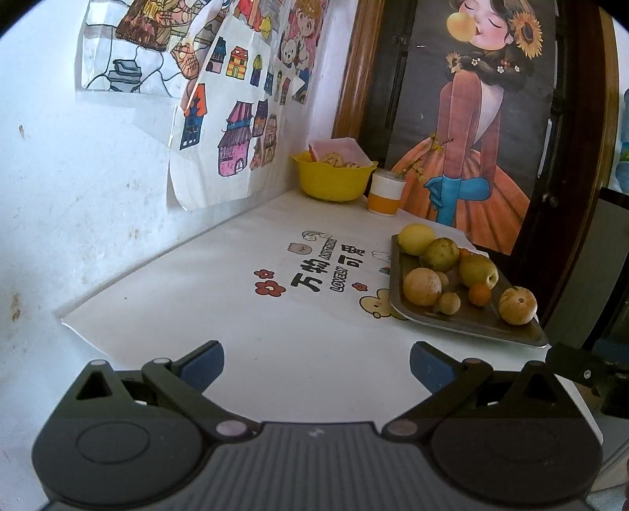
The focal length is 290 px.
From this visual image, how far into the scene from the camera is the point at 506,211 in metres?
0.93

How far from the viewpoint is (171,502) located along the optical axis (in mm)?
33

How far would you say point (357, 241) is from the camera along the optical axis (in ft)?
1.57

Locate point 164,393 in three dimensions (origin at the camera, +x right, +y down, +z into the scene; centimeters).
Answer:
(-4.2, 3.3, 6.7)

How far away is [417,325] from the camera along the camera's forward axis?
11.00 inches

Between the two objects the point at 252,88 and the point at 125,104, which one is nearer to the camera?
the point at 125,104

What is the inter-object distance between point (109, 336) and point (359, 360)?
194 mm

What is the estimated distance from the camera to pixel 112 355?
158 mm

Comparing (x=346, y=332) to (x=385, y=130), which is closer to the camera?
(x=346, y=332)

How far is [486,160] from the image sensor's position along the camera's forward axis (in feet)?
2.87

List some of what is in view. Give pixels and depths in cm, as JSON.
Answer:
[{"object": "white printed table cover", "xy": [244, 314], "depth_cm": 24.3}]

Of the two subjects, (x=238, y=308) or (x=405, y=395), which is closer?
(x=405, y=395)

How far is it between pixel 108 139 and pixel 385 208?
0.61 metres

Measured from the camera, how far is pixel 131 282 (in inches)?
9.35

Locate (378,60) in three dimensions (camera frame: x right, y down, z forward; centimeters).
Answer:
(22.0, -75.4, 81.3)

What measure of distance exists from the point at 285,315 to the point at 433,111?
956mm

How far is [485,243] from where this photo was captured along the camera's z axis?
1.00 metres

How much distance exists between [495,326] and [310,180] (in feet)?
1.68
